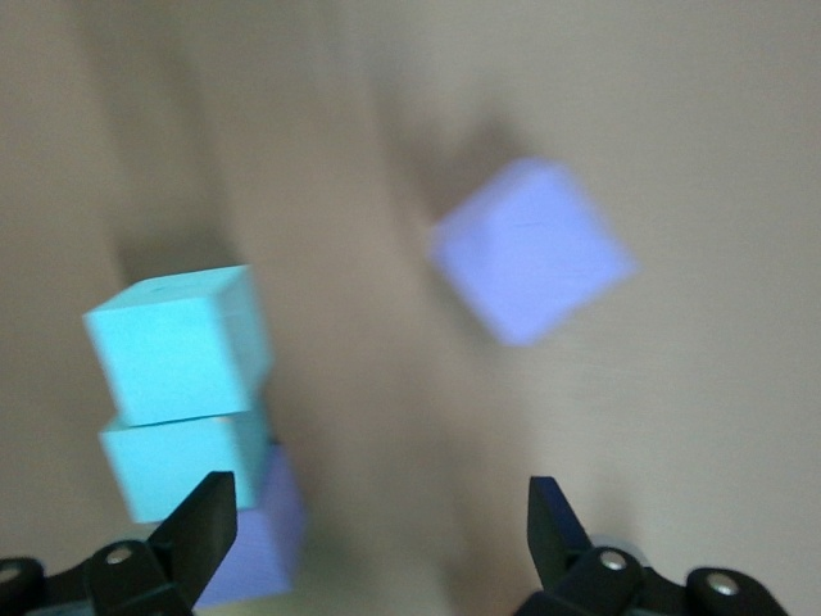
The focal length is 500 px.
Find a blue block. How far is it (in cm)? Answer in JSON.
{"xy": [181, 339], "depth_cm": 23.6}
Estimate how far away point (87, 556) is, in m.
0.36
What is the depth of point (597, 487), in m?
0.32
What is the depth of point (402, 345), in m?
0.29
